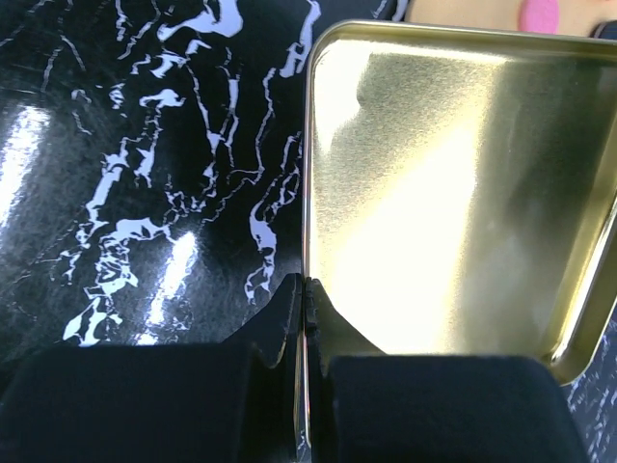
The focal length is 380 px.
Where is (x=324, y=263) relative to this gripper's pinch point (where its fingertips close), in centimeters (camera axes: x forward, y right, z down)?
(0.9, 0.8, -0.7)

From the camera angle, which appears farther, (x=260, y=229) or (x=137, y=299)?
(x=260, y=229)

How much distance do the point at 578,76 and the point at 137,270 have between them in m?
0.247

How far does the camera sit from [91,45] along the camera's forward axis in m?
0.192

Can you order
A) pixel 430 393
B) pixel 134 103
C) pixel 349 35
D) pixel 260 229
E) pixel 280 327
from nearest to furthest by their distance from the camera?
pixel 430 393 → pixel 280 327 → pixel 349 35 → pixel 134 103 → pixel 260 229

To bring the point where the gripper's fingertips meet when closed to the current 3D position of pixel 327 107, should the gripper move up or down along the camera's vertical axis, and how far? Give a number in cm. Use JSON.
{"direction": "up", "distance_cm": 6.5}

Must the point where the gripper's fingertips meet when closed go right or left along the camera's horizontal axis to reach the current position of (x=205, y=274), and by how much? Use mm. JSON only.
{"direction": "left", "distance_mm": 67}

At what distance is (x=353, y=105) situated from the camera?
0.138m

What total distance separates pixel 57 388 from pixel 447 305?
0.589 ft

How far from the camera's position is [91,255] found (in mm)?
215

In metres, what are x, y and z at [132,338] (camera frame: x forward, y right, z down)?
(0.236, -0.112, 0.065)

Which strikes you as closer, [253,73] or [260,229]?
[253,73]

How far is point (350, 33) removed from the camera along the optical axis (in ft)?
0.418

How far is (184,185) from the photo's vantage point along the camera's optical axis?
0.751 feet

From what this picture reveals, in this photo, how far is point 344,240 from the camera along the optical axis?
0.158 metres

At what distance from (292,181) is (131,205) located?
0.338 ft

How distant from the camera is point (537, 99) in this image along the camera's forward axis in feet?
0.521

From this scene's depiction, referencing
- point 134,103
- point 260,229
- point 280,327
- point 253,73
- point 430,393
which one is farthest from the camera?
point 260,229

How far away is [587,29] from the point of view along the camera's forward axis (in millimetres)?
354

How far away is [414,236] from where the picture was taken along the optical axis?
0.548 ft

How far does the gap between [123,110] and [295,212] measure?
12.3 centimetres

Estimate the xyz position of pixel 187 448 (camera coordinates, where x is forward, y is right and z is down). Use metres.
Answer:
(0.038, -0.012, 0.022)

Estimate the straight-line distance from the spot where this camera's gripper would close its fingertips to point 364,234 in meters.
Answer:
0.033

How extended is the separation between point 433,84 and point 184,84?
14.2cm

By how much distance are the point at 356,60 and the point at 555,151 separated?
10.6 centimetres

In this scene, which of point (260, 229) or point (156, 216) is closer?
point (156, 216)

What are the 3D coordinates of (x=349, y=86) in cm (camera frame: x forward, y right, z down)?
(13.5, 1.4, -5.3)
